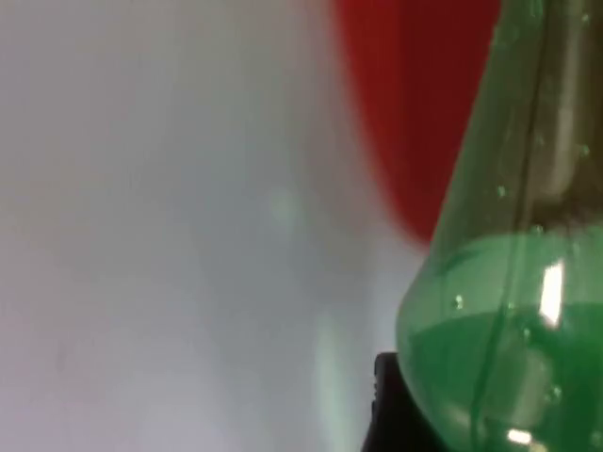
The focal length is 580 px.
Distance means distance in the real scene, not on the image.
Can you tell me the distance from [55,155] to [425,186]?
130mm

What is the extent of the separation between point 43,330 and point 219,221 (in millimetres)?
67

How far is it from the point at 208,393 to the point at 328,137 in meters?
0.102

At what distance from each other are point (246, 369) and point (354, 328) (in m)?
0.043

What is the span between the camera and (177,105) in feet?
0.654

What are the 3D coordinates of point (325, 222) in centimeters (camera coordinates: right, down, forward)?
(0.8, -0.5, 21.5)

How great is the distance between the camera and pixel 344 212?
0.710 ft

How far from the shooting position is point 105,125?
0.636 ft

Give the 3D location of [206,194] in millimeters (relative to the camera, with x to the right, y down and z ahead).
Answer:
(-35, -15, 203)

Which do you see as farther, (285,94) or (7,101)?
(285,94)

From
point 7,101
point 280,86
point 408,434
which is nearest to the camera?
point 408,434

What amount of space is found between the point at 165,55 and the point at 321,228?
0.266ft

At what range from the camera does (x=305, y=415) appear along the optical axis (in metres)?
0.215

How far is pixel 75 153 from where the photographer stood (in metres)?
0.192

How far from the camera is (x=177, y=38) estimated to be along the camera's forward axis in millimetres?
198

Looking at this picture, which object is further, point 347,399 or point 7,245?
point 347,399

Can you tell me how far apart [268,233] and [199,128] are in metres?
0.044

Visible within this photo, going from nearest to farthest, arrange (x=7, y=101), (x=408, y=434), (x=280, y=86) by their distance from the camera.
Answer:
1. (x=408, y=434)
2. (x=7, y=101)
3. (x=280, y=86)

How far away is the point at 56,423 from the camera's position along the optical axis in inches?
7.63

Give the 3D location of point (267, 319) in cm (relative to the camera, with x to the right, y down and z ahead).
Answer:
(-1.4, 3.0, 21.1)

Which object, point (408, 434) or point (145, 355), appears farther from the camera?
point (145, 355)

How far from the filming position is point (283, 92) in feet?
0.683

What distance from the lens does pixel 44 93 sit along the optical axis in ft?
0.619
